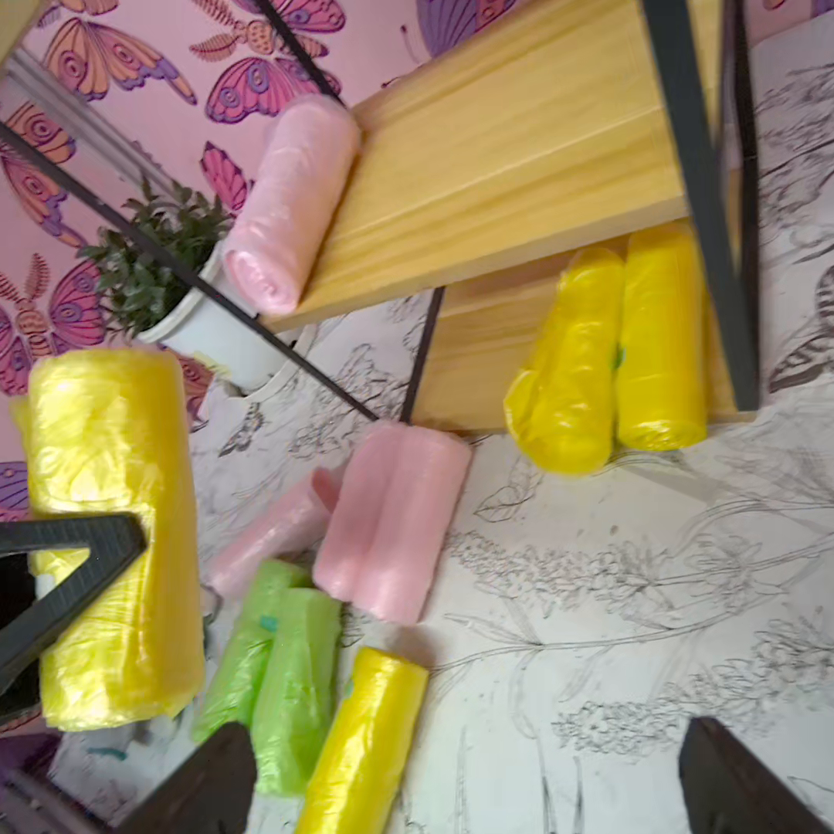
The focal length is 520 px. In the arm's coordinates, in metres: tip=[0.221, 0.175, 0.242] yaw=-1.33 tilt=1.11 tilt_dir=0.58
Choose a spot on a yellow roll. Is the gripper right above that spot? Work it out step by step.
Yellow roll: pixel (356, 771)
Spot straight below the gripper: (729, 781)
Offset right in the picture ~ -0.208 m
Offset up in the picture ~ 0.005 m
Picture right, in the arm's axes = (cos(yaw), sin(yaw)) = (cos(-1.33), sin(-1.33)) = (0.238, -0.971)
Picture up, in the arm's axes = (-sin(yaw), cos(yaw)) = (0.971, 0.238)
Move = offset right * picture right + offset up * picture up = -0.208 * (0.238, -0.971) + 0.005 * (0.971, 0.238) = (-0.045, 0.203) m
Target = tip + move = (0.221, 0.175) + (-0.045, 0.203) = (0.176, 0.378) m
Distance to move = sqrt((-0.045)**2 + 0.203**2) = 0.208 m
Lined up (within 0.02 m)? 0.208 >= 0.02, so no
